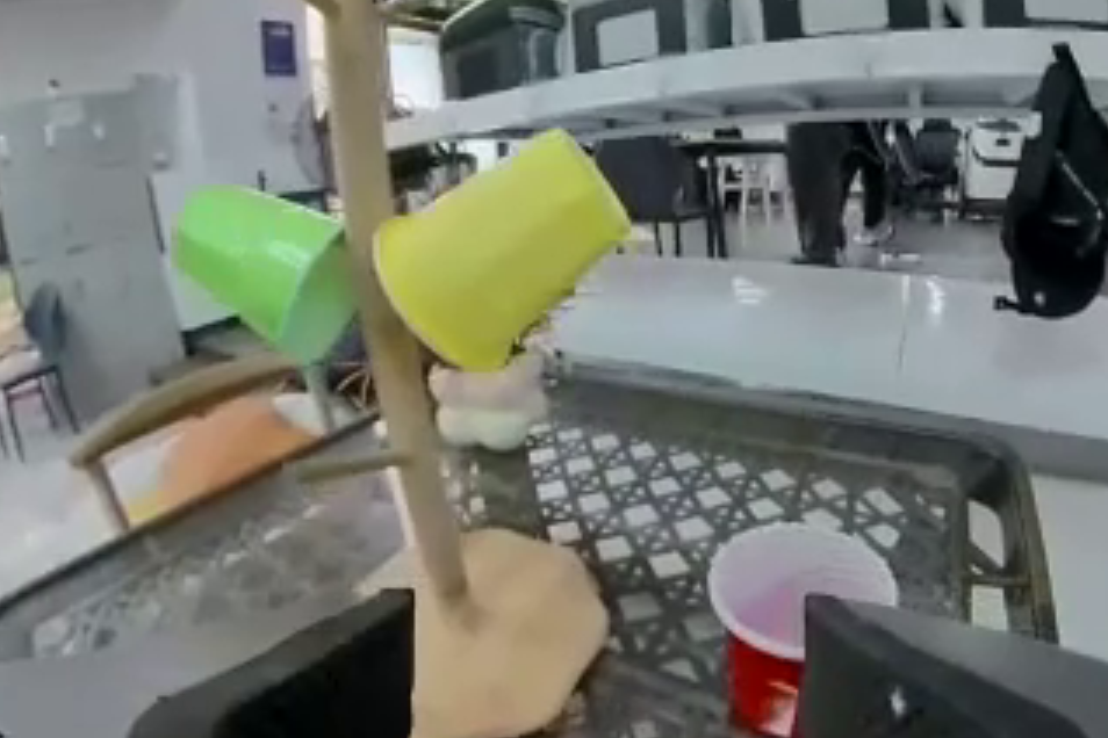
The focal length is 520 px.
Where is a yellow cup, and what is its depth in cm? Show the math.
Location: (479, 269)
Endpoints: (411, 327), (583, 154)
Size in pixels = sqrt((583 - 411)^2 + (327 - 154)^2) = 244 px
Physical size: about 8.2 cm
Depth = focal length * physical size / size in pixels = 520 * 8.2 / 244 = 17.5 cm
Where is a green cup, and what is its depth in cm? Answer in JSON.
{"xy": [277, 262], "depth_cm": 19.0}
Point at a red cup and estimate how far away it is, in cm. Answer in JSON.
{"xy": [764, 576], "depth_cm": 20.5}
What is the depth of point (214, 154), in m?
3.182
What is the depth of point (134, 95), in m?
2.636
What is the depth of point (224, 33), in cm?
310.2
